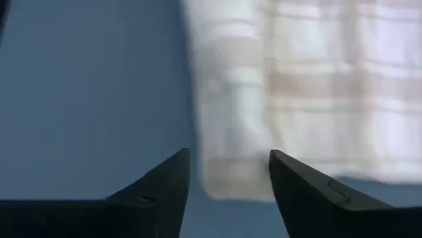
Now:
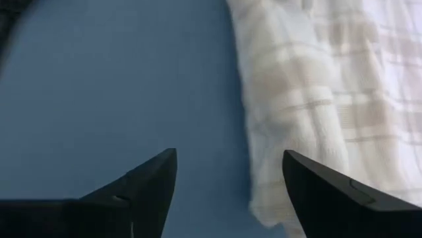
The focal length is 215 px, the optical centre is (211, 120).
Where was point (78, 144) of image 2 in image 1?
[59, 101]
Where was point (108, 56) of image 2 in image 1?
[80, 21]
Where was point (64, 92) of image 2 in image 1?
[45, 56]
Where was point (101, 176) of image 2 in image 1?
[79, 128]
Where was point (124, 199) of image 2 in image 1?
on the gripper
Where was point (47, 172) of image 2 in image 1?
[38, 122]
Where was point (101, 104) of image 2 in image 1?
[76, 66]
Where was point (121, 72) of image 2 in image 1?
[92, 36]
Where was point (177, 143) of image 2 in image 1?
[142, 102]
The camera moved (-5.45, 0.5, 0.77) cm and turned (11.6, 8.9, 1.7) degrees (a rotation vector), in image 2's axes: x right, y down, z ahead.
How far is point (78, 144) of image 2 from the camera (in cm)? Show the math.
Same point in image 1: (59, 101)
Lens distortion: small
With the camera's turn undone = (59, 101) rotated by (-11.6, -8.9, -1.7) degrees = (1, 151)
Parallax in x = 1 - 78 = -77 px
Pixels from centre = 1 - 211 = -210 px
Depth = (focal length * move right - pixels from centre * move ahead) / parallax = (215 * (-5.45) - (-210) * 0.77) / (-77) = (-1171.75 - (-161.7)) / (-77) = -1010.05 / (-77) = 13.1 cm
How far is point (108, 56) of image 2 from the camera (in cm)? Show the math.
Same point in image 1: (80, 21)
Lens distortion: small
With the camera's turn undone = (80, 21) rotated by (-11.6, -8.9, -1.7) degrees = (38, 66)
Parallax in x = 38 - 108 = -70 px
Pixels from centre = 38 - 211 = -173 px
Depth = (focal length * move right - pixels from centre * move ahead) / parallax = (215 * (-5.45) - (-173) * 0.77) / (-70) = (-1171.75 - (-133.21)) / (-70) = -1038.54 / (-70) = 14.8 cm
